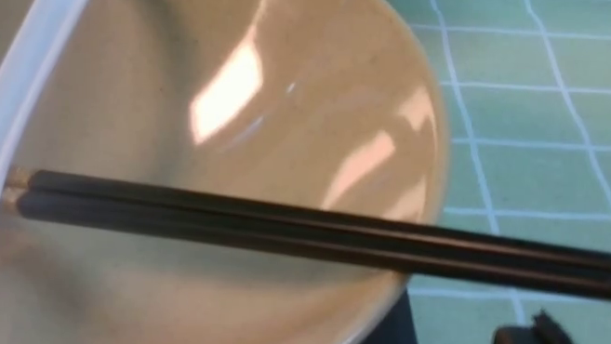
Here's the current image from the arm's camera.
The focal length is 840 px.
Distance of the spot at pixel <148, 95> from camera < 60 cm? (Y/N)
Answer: Y.
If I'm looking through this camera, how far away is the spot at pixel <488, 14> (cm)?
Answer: 42 cm.
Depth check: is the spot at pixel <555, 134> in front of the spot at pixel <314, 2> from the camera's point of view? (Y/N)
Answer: N.
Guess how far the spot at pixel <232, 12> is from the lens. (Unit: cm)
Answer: 27 cm.
